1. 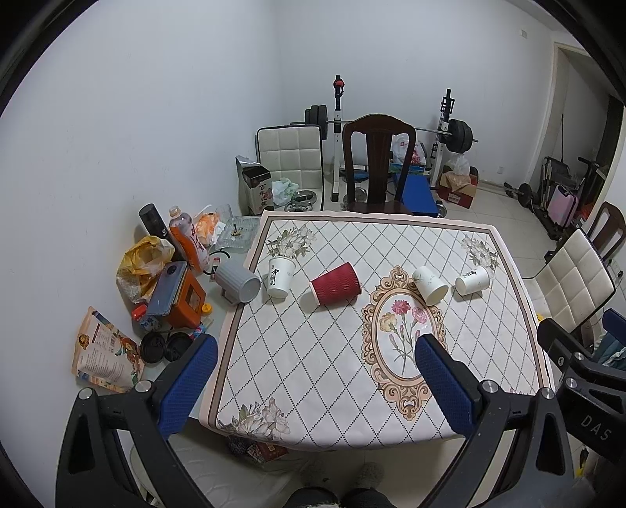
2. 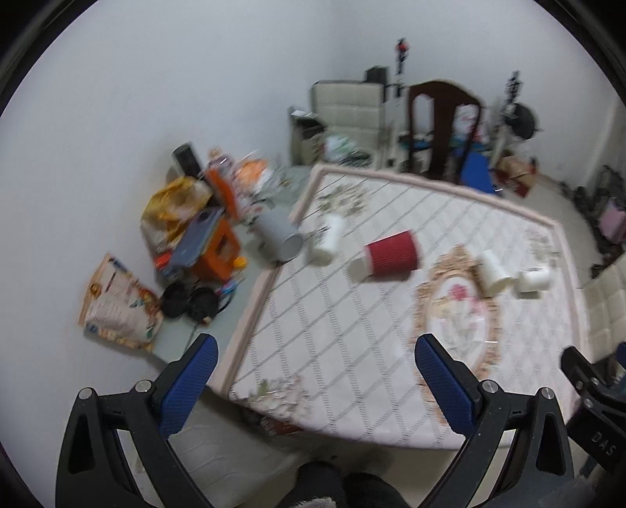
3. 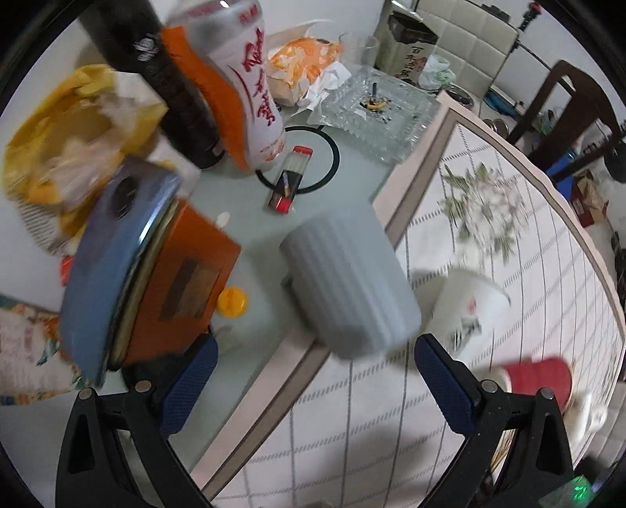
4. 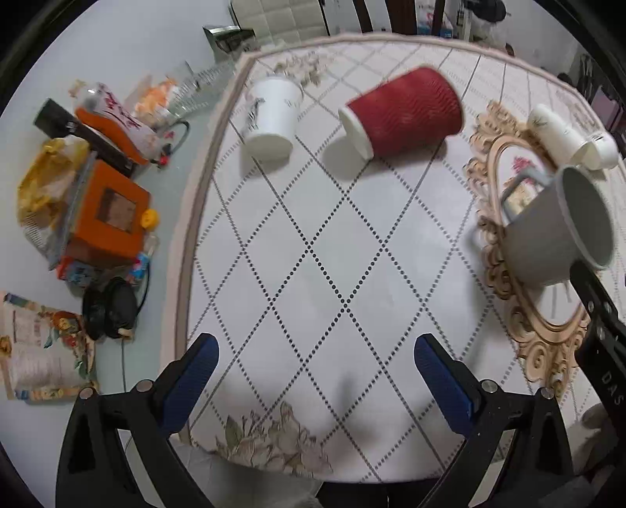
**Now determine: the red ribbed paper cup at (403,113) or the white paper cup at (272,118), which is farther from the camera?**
the white paper cup

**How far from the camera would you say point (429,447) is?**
151 millimetres

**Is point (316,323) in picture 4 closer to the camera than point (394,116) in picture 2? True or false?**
true

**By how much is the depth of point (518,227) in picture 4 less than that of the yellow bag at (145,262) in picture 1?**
349 millimetres

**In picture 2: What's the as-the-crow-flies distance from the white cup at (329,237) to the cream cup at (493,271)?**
368 millimetres

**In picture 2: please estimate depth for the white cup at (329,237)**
504 millimetres

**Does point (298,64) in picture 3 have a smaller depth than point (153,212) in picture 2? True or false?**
true

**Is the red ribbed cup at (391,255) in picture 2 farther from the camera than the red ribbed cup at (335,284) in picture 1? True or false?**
false

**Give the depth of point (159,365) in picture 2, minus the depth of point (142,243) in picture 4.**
268 millimetres

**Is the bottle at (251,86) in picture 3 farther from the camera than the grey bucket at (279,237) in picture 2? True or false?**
false

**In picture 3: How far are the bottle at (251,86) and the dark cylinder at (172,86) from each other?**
69 millimetres

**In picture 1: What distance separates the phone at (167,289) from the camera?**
491 millimetres

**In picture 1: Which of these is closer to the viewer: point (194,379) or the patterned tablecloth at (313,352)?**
point (194,379)

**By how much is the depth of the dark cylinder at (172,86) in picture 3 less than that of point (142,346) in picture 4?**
118 millimetres

